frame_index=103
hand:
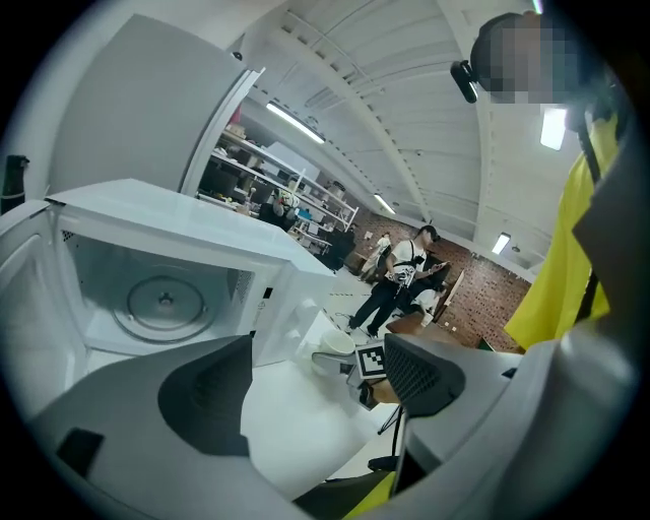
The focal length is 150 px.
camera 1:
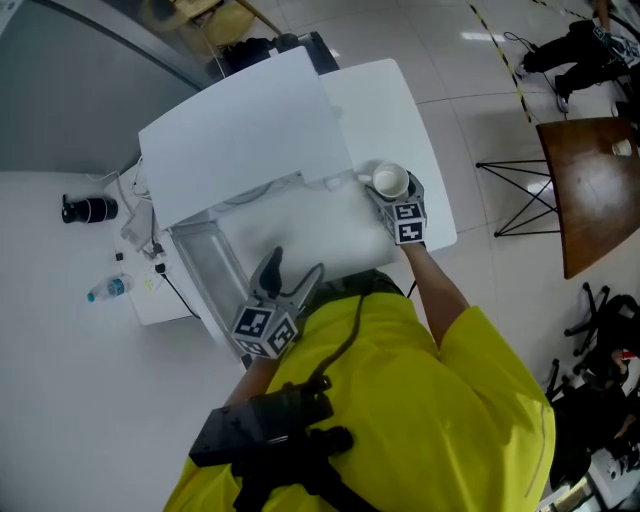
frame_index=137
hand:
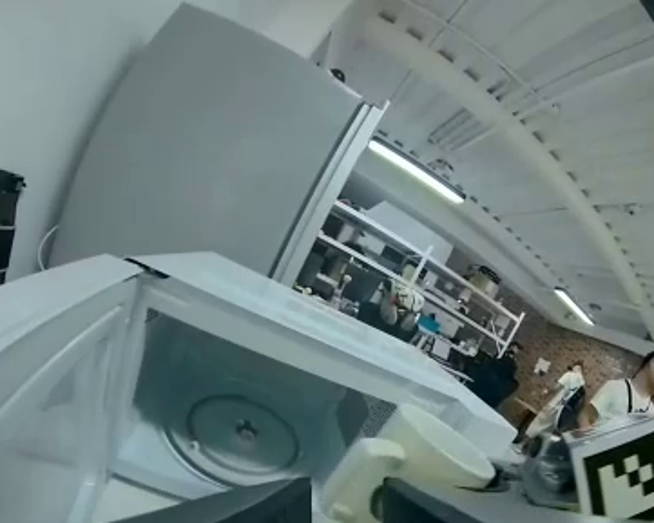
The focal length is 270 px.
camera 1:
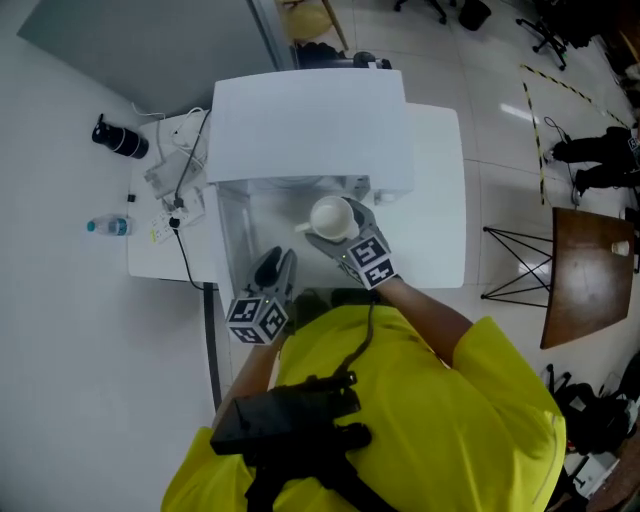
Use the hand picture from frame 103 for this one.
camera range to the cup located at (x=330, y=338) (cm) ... 38
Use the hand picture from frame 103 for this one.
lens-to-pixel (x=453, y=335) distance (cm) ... 319
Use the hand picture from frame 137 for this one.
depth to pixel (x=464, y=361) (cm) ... 343
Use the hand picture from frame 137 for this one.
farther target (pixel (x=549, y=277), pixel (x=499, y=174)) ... pixel (x=549, y=277)
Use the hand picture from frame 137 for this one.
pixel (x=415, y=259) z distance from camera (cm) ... 368
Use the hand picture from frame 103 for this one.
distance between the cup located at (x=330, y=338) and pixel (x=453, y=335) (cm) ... 479
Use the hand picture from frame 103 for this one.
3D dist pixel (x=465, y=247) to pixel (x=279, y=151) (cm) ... 553
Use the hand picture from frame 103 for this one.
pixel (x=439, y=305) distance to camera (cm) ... 303
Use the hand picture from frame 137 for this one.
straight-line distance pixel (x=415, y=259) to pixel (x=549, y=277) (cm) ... 242
